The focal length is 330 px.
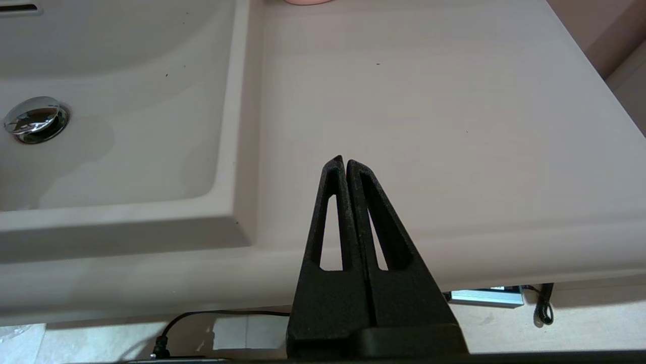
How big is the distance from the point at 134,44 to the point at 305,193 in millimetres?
324

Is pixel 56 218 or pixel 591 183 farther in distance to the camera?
pixel 591 183

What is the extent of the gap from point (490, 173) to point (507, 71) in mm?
137

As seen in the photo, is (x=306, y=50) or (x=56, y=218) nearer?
(x=56, y=218)

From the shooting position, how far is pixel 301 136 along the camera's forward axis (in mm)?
312

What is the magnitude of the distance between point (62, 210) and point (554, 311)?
3.910ft

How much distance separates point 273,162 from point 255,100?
68 mm

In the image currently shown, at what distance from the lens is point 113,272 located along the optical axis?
24.0 centimetres

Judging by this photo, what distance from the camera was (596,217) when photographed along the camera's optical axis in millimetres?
258

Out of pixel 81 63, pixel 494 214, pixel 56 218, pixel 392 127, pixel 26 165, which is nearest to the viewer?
pixel 56 218

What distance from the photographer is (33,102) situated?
0.41 m

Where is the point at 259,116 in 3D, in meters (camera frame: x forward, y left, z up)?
(0.323, 0.064, 0.068)

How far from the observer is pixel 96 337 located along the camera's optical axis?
3.143 feet

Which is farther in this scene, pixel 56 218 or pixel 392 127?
pixel 392 127

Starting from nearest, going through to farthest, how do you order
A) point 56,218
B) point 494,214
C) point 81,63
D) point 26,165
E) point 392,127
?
1. point 56,218
2. point 494,214
3. point 392,127
4. point 26,165
5. point 81,63

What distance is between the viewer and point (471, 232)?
0.26 metres

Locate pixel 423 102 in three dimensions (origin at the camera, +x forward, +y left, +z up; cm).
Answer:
(32.7, -10.0, 8.2)

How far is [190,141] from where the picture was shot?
0.35 m

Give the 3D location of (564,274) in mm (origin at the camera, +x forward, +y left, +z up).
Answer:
(242, -182, -68)

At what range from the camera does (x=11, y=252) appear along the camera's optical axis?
0.23 metres

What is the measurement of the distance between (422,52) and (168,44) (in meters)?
0.32

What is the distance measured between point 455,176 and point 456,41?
0.18 m

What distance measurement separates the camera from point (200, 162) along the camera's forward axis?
0.33 m
